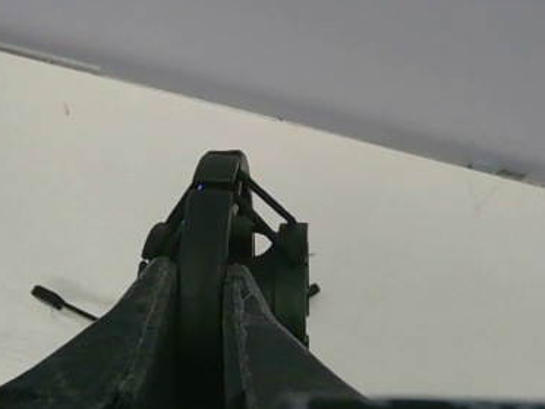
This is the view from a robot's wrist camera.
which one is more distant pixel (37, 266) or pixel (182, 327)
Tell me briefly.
Of pixel (37, 266) and pixel (182, 327), the one farther from the camera is pixel (37, 266).

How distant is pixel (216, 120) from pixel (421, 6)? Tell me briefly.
Between pixel (421, 6) and pixel (216, 120), the distance is 190 mm.

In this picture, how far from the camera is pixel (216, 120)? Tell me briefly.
From the lens, pixel (216, 120) is about 511 mm away.

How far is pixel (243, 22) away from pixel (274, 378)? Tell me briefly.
Pixel (243, 22) and pixel (274, 378) sit about 381 mm from each other.

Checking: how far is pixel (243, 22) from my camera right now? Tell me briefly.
The range from the camera to pixel (243, 22) is 432 mm.

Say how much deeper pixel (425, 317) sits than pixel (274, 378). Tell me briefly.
Taking pixel (274, 378) as the reference, pixel (425, 317) is farther away by 400 mm.

